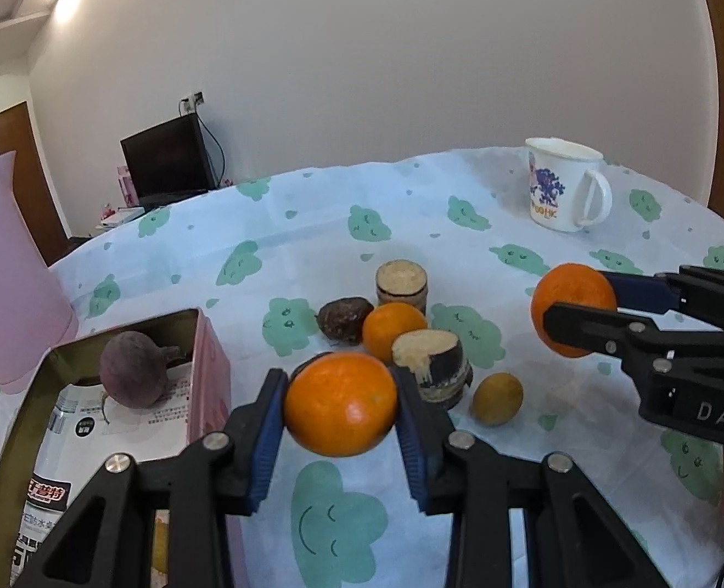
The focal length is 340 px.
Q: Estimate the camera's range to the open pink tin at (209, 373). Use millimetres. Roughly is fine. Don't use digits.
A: one hundred sixty-eight millimetres
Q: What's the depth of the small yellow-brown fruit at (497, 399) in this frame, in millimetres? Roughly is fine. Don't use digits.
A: one hundred fifty-four millimetres
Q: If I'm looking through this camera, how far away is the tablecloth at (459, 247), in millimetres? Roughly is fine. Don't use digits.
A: three hundred twenty-six millimetres
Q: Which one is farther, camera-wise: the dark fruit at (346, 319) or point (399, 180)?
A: point (399, 180)
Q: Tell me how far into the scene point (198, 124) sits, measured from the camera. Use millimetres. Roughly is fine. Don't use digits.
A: one thousand three hundred ninety-seven millimetres
